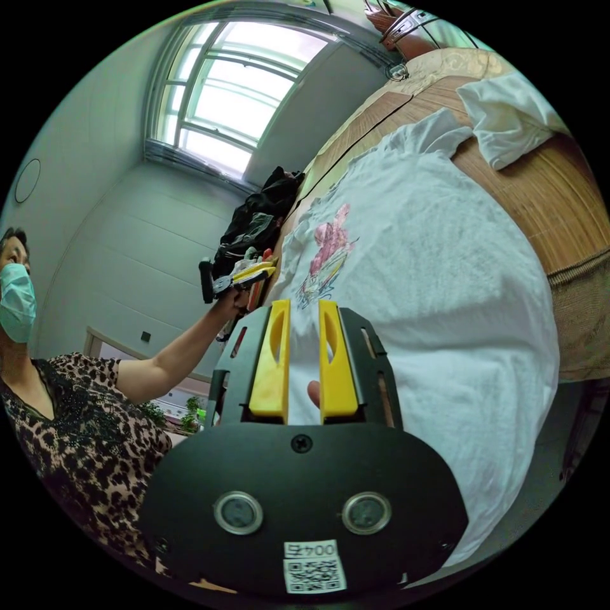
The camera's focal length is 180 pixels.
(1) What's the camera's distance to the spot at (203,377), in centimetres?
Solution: 193 centimetres.
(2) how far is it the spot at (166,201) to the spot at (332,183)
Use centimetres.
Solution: 295 centimetres.
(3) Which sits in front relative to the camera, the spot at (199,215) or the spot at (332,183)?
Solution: The spot at (332,183).
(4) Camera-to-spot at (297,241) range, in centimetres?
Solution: 58 centimetres.
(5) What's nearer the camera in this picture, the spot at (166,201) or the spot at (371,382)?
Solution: The spot at (371,382).
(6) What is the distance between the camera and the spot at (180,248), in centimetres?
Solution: 206 centimetres.
